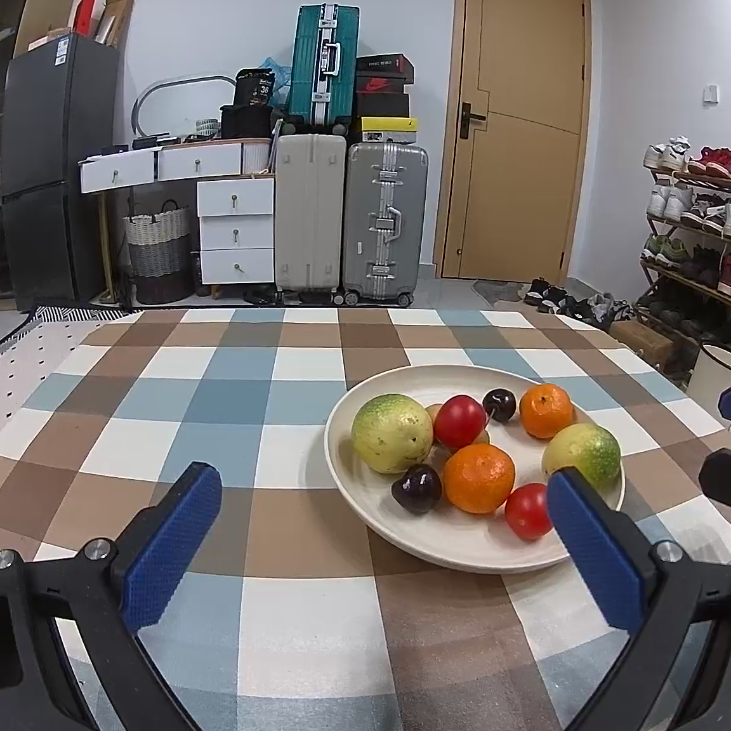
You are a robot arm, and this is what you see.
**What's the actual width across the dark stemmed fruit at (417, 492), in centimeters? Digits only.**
3.3

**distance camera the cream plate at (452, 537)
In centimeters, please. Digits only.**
24.3

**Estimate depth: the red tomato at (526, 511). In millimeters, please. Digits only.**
231

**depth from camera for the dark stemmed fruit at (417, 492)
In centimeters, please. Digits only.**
25.2

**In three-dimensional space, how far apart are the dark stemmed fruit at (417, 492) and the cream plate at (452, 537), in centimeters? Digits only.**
4.1

